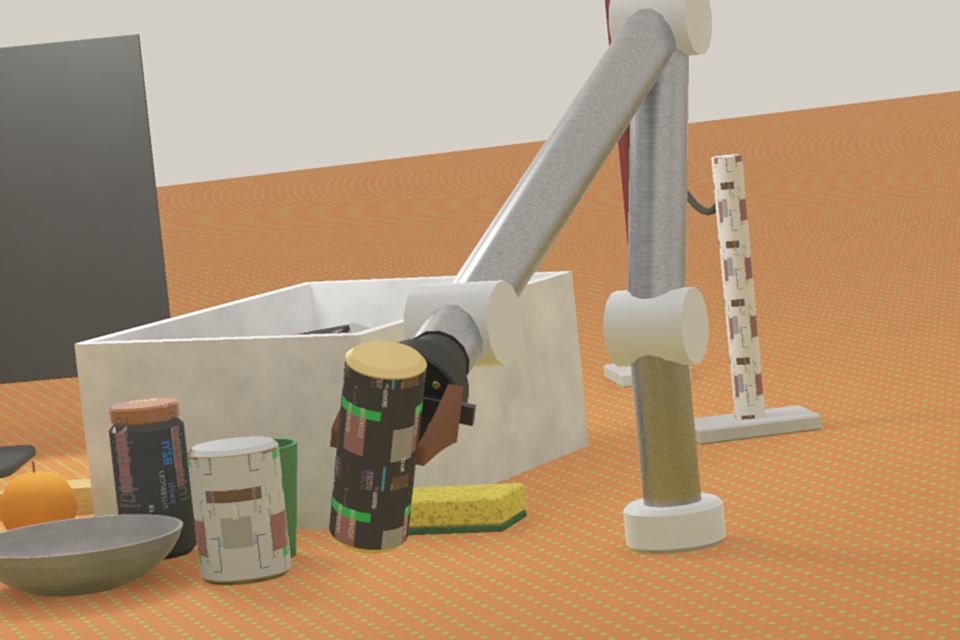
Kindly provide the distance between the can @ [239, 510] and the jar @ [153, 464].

~0.17 meters

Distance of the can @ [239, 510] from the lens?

Roughly 2.70 meters.

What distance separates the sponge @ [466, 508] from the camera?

It's roughly 2.83 meters from the lens.

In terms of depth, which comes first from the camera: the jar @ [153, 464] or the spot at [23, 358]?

I'd say the jar @ [153, 464].

